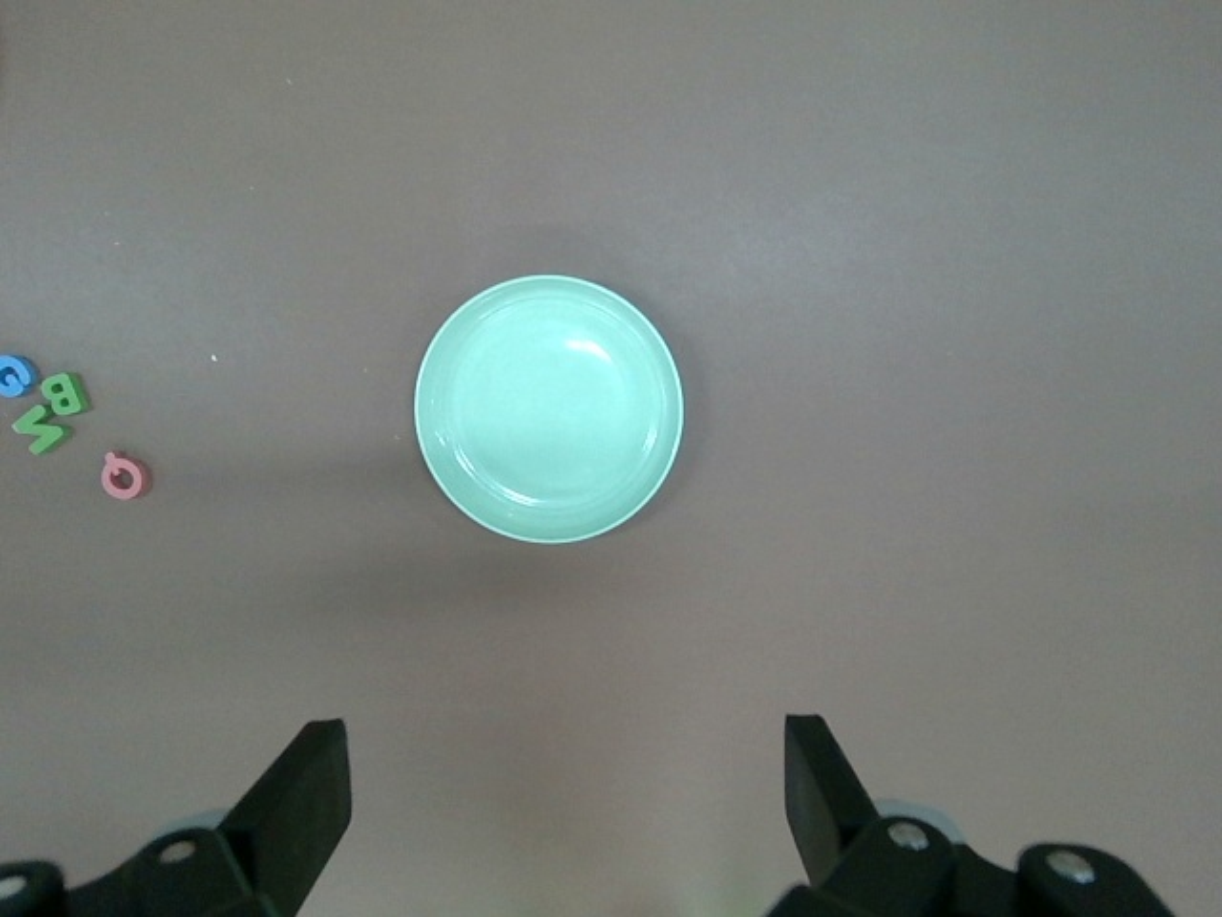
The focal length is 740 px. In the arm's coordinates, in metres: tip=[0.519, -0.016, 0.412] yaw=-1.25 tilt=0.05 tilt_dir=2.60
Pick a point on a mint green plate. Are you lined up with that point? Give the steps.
Mint green plate: pixel (548, 396)
Going straight down, the gripper lands at: (618, 458)
Error right in the picture ≈ -0.051 m
Error up in the picture ≈ 0.049 m
Picture right, in the arm's axes = (cos(yaw), sin(yaw)) = (cos(-1.25), sin(-1.25)) = (0.315, -0.949)
Picture up, in the arm's axes = (-sin(yaw), cos(yaw)) = (0.949, 0.315)
Move = error right · picture right + error up · picture up = -0.051 · (0.315, -0.949) + 0.049 · (0.949, 0.315) = (0.030, 0.064) m
Target = tip + move = (0.519, -0.016) + (0.030, 0.064) = (0.549, 0.048) m
Distance to move = √(0.030² + 0.064²) = 0.071 m
Lined up (within 0.02 m)? 0.071 ≥ 0.02, so no
